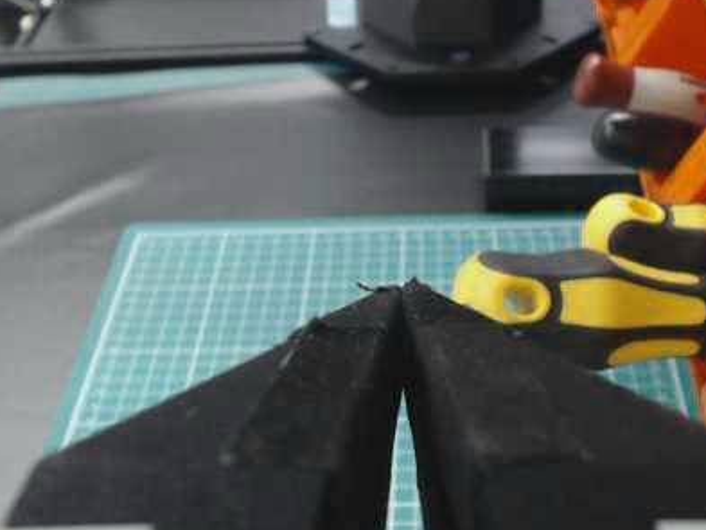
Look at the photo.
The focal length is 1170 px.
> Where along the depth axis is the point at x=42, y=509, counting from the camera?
7.5 centimeters.
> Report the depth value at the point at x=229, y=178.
65.0 centimeters.
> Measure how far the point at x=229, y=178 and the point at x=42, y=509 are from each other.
58.0 centimeters.
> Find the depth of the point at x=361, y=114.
69.3 centimeters.
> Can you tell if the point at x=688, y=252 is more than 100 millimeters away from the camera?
Yes.
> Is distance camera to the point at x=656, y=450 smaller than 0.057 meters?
No.
